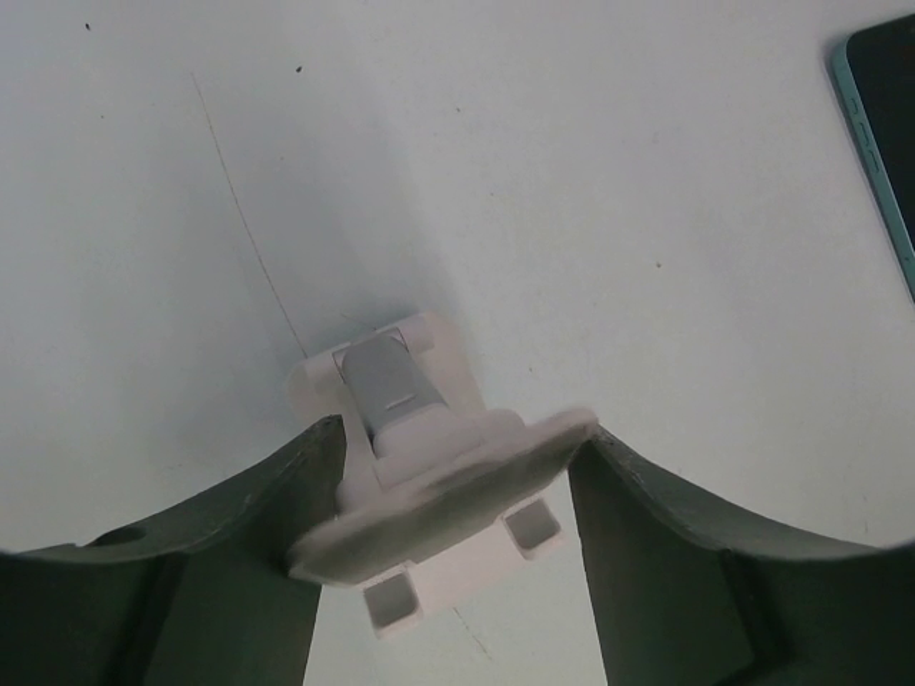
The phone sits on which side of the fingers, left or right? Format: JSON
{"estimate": "right"}
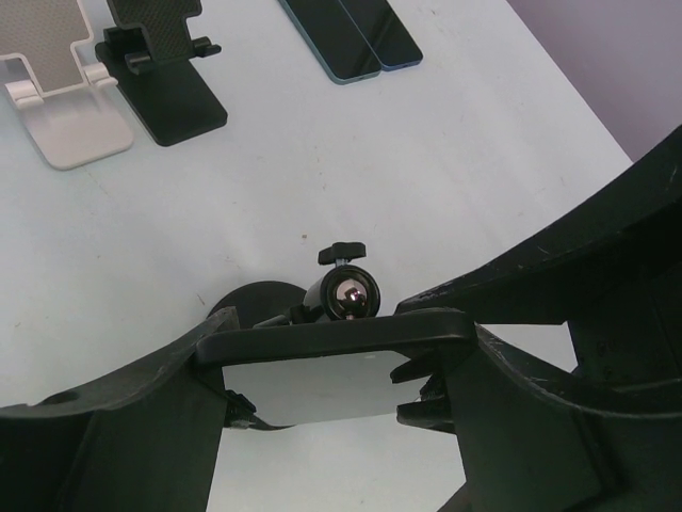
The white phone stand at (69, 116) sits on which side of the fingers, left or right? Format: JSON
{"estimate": "left"}
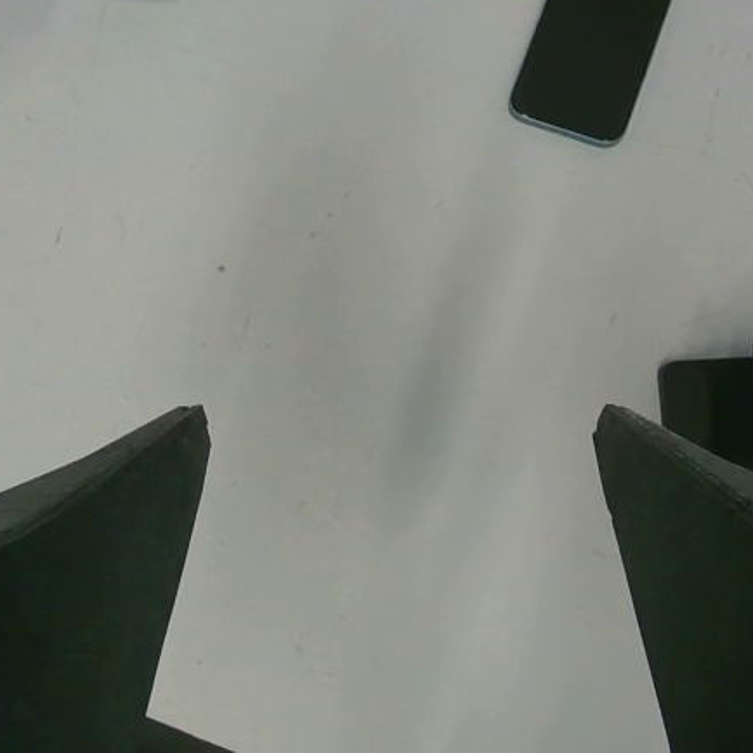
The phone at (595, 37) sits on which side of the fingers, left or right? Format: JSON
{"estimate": "right"}
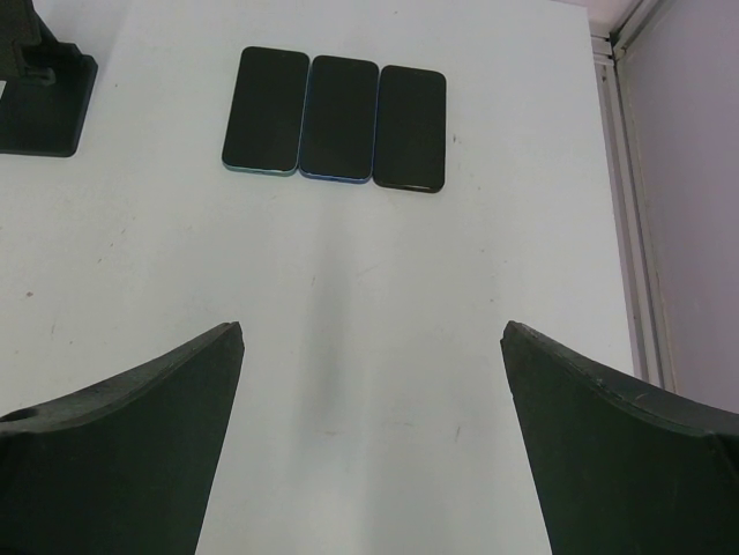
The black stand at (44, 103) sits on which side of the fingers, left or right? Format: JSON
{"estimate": "left"}
